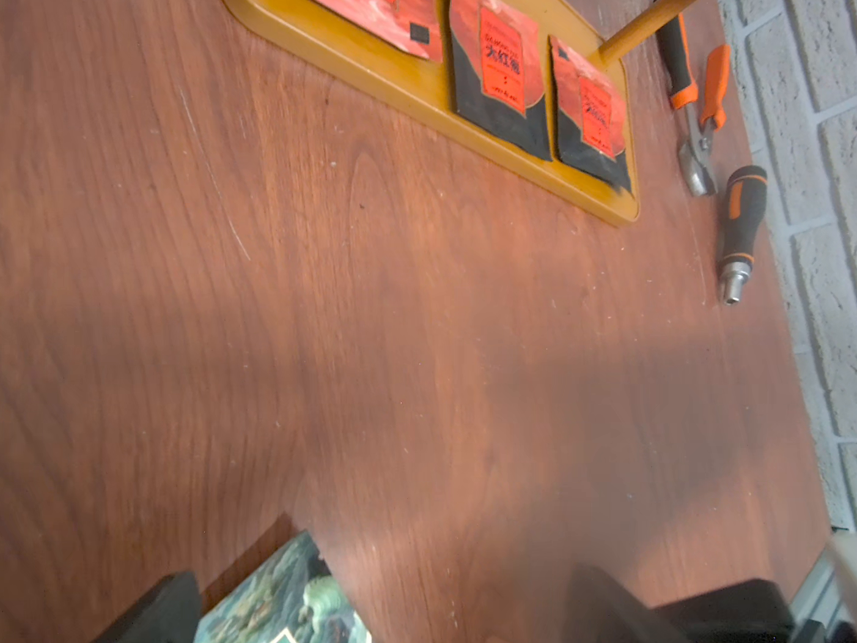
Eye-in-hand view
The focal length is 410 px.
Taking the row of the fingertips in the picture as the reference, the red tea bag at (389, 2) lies above it.
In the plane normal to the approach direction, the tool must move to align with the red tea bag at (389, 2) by 0 centimeters to the right and 14 centimeters up.
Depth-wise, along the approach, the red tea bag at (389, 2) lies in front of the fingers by 17 centimeters.
